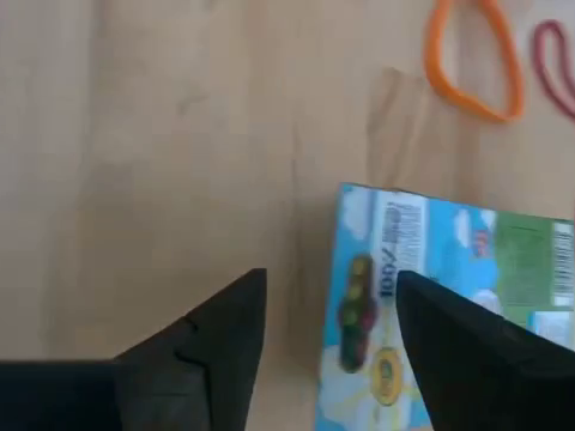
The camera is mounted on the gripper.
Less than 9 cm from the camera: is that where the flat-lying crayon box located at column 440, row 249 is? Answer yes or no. No
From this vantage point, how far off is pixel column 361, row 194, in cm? About 10.7 cm
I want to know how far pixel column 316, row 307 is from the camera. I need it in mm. About 134 mm
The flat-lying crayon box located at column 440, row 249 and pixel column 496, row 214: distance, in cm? About 2.9 cm
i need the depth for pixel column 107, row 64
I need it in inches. About 4.3 in
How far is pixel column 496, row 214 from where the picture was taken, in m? About 0.129 m
